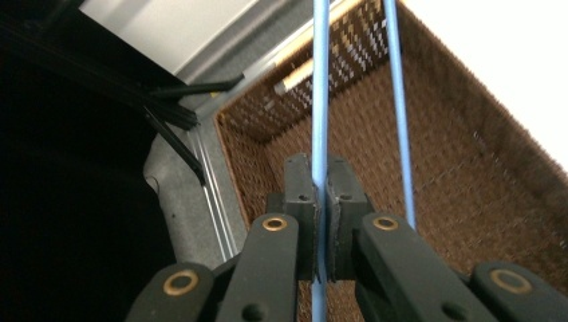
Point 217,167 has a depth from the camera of 49.1 in.
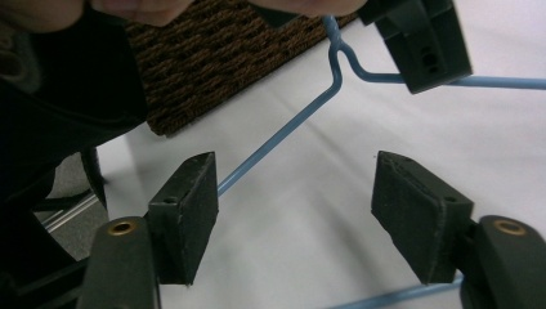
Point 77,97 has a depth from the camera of 4.5 in.
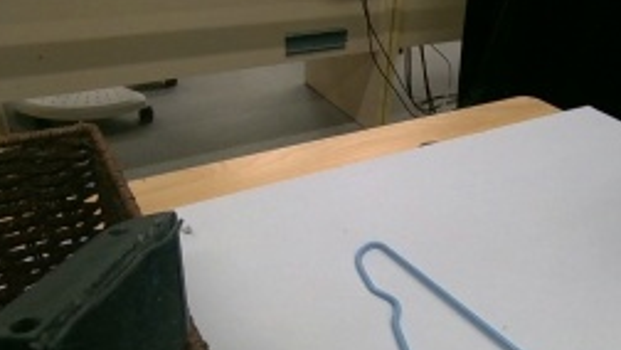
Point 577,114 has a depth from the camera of 27.4 in.
